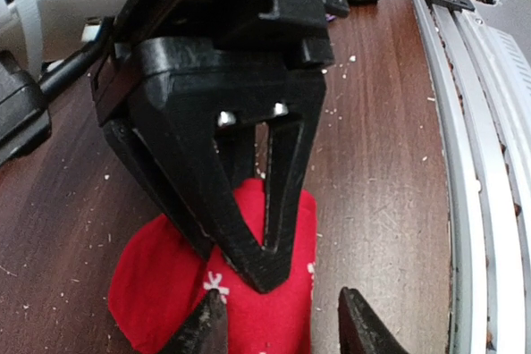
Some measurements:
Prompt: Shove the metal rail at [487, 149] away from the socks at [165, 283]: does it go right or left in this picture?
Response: Right.

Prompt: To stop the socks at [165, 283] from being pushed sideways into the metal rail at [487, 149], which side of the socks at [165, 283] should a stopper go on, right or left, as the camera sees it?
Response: Right.

